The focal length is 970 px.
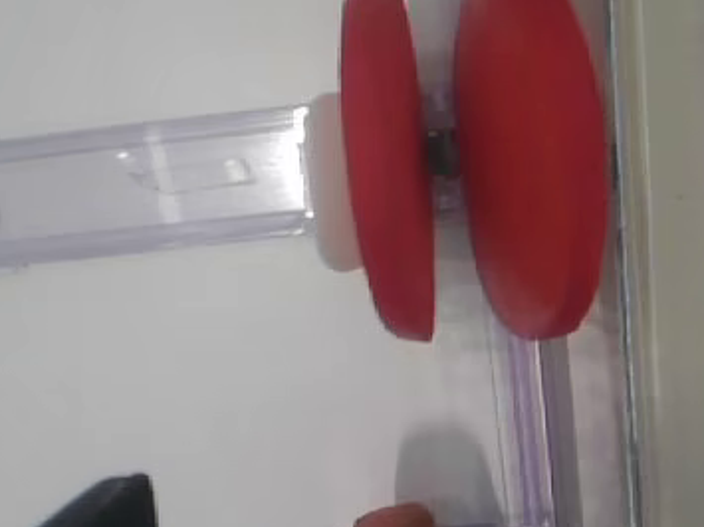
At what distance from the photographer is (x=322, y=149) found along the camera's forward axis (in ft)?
0.717

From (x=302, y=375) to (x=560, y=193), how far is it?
0.122 meters

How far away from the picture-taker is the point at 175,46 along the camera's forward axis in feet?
0.865

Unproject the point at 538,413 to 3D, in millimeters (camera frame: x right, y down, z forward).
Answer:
(53, 43, 273)

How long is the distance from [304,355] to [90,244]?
0.067 metres

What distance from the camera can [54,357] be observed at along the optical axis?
0.951 ft

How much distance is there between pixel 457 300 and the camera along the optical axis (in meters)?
0.270

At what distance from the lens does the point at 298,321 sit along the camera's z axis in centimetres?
27.7

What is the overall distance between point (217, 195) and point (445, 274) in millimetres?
66

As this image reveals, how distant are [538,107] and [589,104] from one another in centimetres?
1.0

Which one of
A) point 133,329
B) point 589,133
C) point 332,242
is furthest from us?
point 133,329

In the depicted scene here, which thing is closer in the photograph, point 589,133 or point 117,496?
point 117,496

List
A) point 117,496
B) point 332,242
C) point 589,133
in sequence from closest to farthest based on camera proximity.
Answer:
point 117,496, point 589,133, point 332,242

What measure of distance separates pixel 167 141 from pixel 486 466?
129 mm

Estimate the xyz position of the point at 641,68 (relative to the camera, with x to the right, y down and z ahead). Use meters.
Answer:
(0.074, -0.050, 0.246)

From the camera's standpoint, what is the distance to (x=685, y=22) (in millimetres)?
242

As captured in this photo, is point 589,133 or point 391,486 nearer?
point 589,133

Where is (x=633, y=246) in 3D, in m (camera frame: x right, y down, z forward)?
(0.075, -0.005, 0.256)

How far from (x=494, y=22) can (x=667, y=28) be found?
0.230ft

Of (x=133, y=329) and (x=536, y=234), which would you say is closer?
(x=536, y=234)

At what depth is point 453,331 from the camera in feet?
0.892

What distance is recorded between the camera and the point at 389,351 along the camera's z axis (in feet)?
0.904

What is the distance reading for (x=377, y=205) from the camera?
180 millimetres
